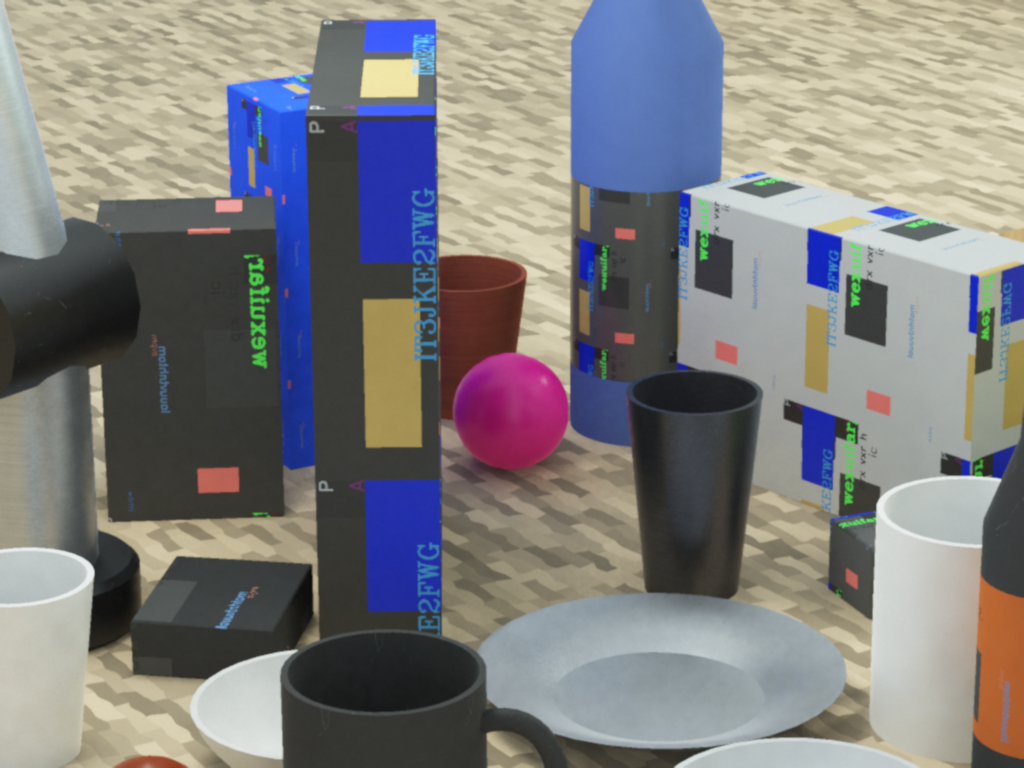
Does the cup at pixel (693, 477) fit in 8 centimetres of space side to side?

Yes.

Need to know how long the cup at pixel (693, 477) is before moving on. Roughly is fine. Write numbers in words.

Twelve centimetres.

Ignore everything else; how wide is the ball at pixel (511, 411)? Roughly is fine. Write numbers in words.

Seven centimetres.

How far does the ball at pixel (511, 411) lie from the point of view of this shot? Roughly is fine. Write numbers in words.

One hundred seventy-eight centimetres.

